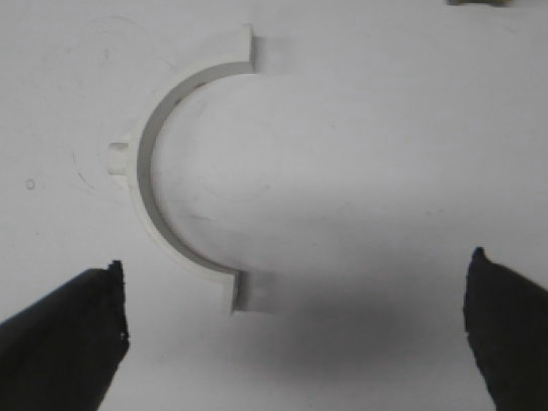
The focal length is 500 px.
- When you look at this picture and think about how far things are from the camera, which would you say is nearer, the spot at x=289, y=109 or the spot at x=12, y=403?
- The spot at x=12, y=403
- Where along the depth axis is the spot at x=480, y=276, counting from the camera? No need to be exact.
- 10 centimetres
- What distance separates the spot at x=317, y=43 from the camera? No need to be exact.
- 28 centimetres
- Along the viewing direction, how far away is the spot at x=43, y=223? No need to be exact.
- 28 centimetres
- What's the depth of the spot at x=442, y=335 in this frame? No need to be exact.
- 27 centimetres
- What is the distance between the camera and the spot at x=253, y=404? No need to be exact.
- 27 centimetres
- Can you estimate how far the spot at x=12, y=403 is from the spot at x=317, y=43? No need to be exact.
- 25 centimetres
